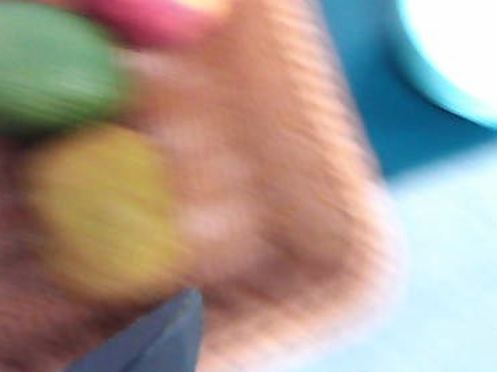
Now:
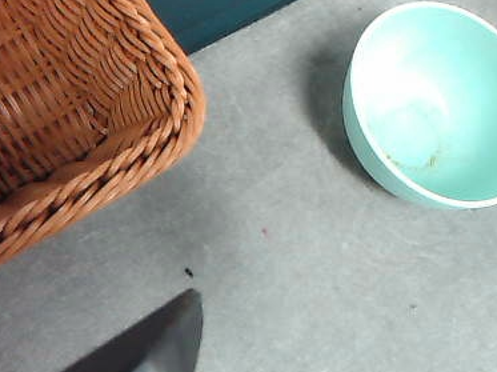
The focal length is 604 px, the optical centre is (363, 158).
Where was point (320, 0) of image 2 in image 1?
out of view
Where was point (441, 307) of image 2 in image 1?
out of view
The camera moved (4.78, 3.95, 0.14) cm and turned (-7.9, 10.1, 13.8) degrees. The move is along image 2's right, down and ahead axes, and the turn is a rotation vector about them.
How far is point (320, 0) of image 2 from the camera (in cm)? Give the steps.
In image 1: out of view, so can't triangulate
Estimated depth ≈ 38.5 cm
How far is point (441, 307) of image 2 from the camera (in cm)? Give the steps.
In image 1: out of view, so can't triangulate
Estimated depth ≈ 34.6 cm
